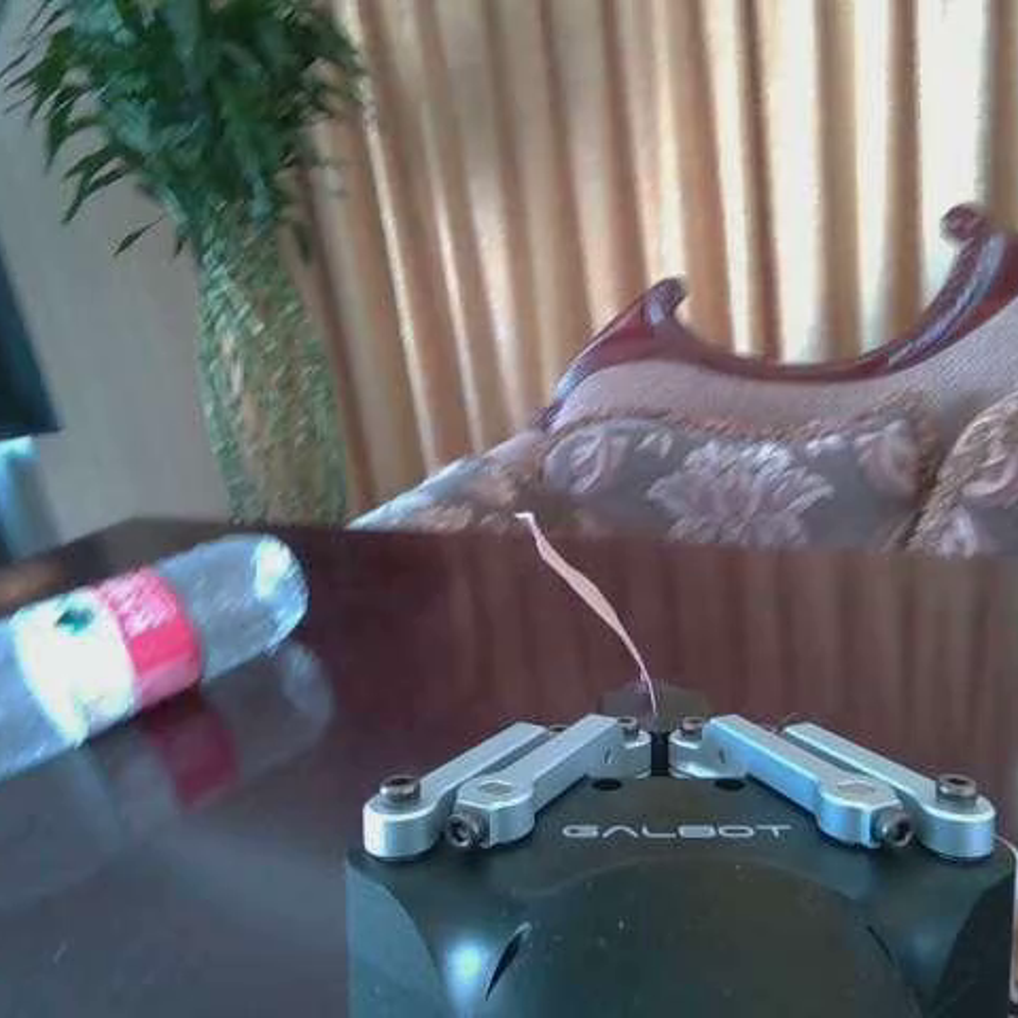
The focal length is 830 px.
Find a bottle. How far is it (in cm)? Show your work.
Position in the image: (54, 673)
Endpoints: (78, 590), (135, 711)
Span in pixels = √((135 - 78)² + (711 - 590)²) = 134 px
Real span ≈ 6.1 cm
Distance = focal length × real span / span in pixels = 830 × 6.1 / 134 = 37.8 cm
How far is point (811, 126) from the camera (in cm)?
195.6
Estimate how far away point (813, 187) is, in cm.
199.8
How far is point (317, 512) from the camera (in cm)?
210.3
